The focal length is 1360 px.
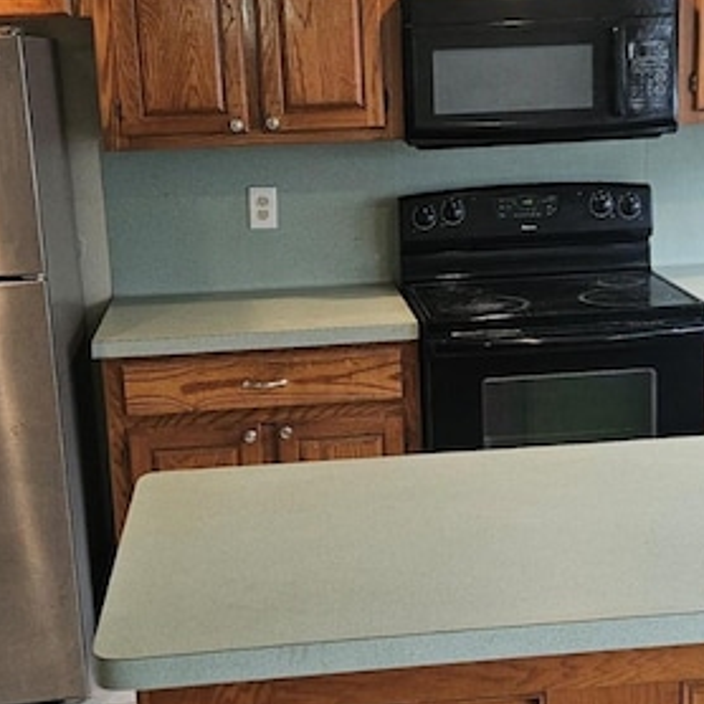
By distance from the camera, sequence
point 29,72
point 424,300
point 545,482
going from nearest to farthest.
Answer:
point 545,482 → point 29,72 → point 424,300

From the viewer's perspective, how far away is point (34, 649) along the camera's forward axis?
128 inches

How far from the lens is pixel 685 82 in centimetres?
352

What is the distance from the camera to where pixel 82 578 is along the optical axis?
129 inches

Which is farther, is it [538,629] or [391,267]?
[391,267]

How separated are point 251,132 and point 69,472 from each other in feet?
3.19

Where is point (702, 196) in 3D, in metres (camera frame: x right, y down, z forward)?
(1.03, -0.46, 3.91)

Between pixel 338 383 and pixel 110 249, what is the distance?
859 millimetres

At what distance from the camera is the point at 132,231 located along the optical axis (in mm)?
3843

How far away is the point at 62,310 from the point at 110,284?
587 mm

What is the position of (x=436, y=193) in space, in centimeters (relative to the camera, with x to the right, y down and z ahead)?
(24, -45, 383)

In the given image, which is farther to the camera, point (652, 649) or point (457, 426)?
point (457, 426)

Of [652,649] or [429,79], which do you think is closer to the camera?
[652,649]

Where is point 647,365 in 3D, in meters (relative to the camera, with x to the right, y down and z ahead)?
(0.74, 0.04, 3.36)

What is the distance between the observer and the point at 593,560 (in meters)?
1.73

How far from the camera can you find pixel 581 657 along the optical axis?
1.67 m

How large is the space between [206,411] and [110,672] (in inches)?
72.8

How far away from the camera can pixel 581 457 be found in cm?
211

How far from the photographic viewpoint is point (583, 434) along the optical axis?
342cm

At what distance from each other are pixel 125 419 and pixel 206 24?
1004mm

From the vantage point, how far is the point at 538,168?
3.87m

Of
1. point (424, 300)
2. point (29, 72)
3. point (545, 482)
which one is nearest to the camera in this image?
point (545, 482)

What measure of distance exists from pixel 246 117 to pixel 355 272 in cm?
62
